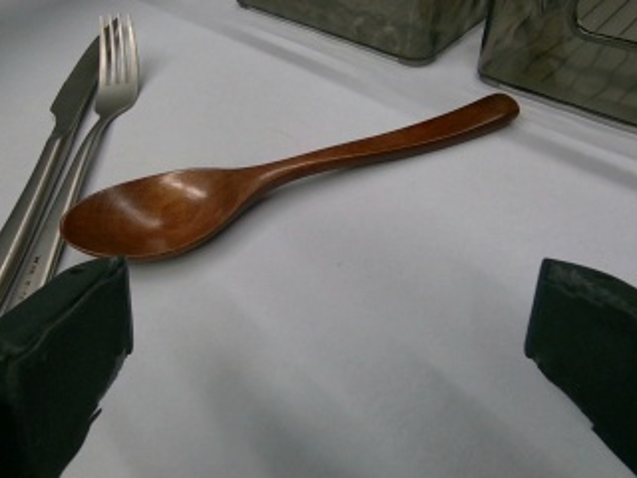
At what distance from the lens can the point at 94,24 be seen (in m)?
0.29

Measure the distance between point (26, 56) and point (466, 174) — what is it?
0.29m

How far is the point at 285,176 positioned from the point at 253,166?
1.3 centimetres

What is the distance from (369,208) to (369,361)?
0.06 m

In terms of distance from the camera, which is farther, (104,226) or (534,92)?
(534,92)

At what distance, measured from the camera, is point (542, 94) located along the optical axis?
0.19 metres

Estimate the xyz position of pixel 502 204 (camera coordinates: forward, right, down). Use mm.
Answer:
(155, 63, -12)

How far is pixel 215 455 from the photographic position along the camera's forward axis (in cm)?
11.4

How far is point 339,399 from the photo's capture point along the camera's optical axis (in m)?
0.12

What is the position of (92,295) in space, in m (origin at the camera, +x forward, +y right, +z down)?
(0.069, -0.038, 0.009)

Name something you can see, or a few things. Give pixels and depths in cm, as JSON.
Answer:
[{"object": "wooden spoon", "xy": [261, 190], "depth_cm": 16.1}, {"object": "fork", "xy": [100, 104], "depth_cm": 21.9}]

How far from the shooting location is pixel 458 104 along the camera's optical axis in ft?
0.62

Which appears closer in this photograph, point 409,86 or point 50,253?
point 50,253

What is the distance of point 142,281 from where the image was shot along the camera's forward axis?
0.15 metres

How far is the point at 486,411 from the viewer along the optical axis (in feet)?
0.38

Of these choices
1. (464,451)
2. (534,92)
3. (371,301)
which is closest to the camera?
(464,451)

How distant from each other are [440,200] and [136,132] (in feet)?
0.48

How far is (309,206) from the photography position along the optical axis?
0.538ft
